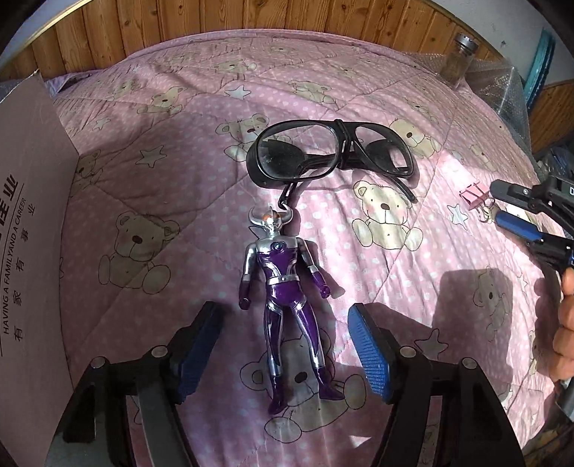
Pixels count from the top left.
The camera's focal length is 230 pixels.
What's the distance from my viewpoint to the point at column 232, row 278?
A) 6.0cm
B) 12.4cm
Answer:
B) 12.4cm
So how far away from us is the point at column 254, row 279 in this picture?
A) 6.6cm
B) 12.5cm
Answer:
B) 12.5cm
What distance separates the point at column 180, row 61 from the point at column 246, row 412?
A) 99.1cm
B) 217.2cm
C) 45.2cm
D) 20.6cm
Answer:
C) 45.2cm
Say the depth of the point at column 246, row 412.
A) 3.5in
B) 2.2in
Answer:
A) 3.5in
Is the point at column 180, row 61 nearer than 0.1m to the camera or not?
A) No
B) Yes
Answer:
A) No
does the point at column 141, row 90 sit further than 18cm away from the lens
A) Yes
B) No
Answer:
A) Yes
